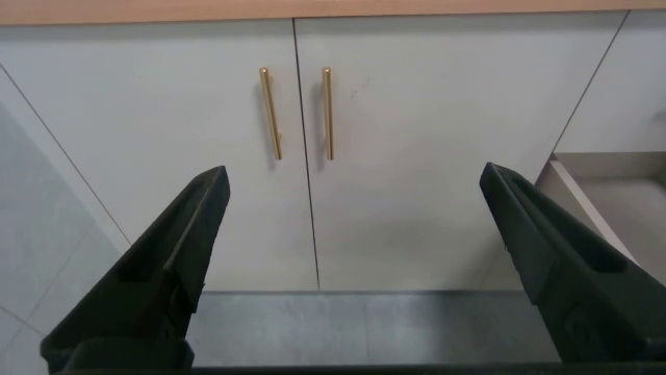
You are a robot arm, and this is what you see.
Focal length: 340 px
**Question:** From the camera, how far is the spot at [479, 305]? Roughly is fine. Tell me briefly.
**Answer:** Approximately 34 in.

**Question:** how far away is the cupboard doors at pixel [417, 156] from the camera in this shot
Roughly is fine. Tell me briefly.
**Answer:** Approximately 20 in.

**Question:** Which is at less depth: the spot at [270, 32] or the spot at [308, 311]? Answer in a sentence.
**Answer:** The closer one is the spot at [270, 32].

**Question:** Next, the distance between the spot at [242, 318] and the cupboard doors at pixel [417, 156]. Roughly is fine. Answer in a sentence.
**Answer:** They're about 24 in apart.

